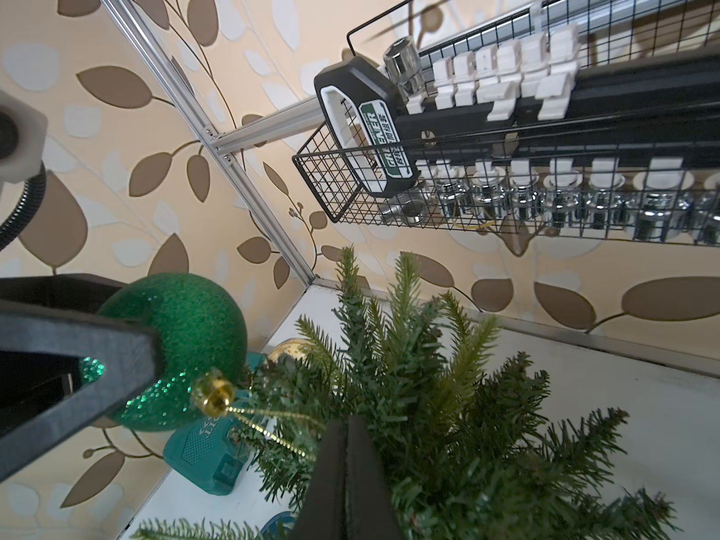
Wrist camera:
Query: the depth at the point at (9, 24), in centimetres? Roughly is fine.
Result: 43 centimetres
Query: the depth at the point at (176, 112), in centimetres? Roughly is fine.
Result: 63 centimetres
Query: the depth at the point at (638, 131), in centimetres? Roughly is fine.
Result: 15 centimetres
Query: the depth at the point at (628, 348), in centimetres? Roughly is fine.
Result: 46 centimetres
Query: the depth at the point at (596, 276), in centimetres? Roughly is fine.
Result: 42 centimetres
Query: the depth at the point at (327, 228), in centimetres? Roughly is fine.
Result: 71 centimetres
